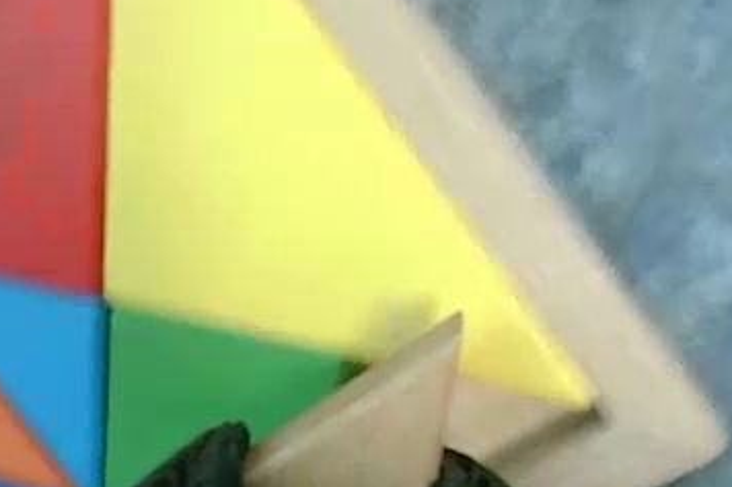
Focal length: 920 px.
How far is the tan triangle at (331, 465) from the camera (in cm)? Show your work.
Physical span ≈ 2.2 cm
Edge pixels: (252, 450), (427, 485)
Apparent span = √((427 − 252)² + (485 − 450)²) = 178 px
Distance from the camera = focal length × physical span / apparent span = 920 × 2.2 / 178 = 11.4 cm
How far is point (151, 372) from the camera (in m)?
0.13
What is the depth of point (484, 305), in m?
0.12
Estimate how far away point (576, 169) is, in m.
0.12
